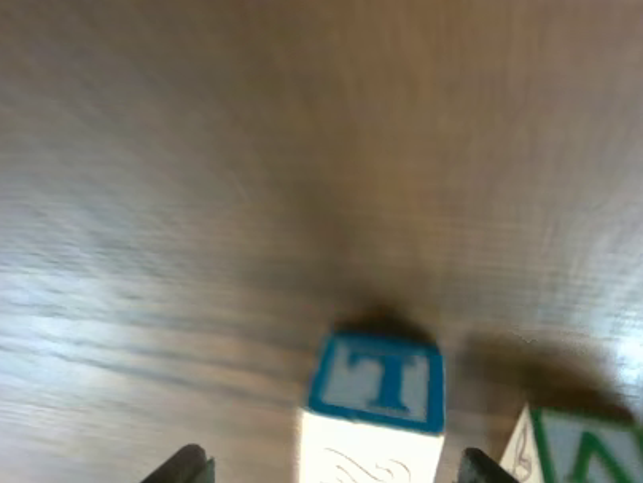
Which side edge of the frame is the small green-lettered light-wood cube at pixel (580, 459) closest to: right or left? Right.
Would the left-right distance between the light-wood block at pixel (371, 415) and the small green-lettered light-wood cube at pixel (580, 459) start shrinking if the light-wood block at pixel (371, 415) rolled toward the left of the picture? No.
